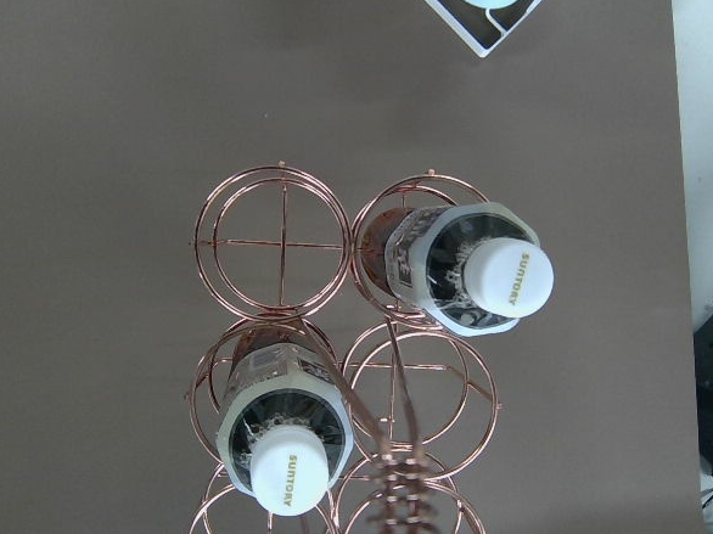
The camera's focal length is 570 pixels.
From this vantage point, how far off is the surface at x=54, y=444? about 505 millimeters
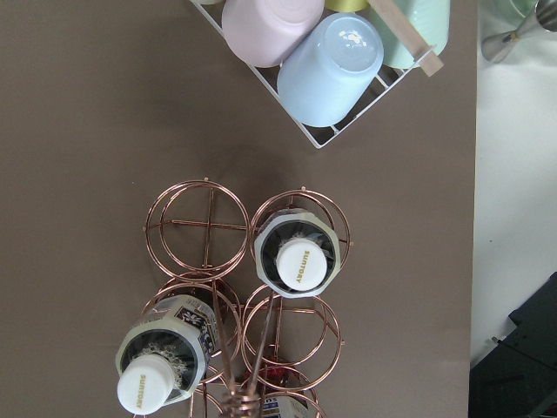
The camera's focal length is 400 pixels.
From this vantage point, how far off is the surface at x=540, y=291? about 585 millimeters
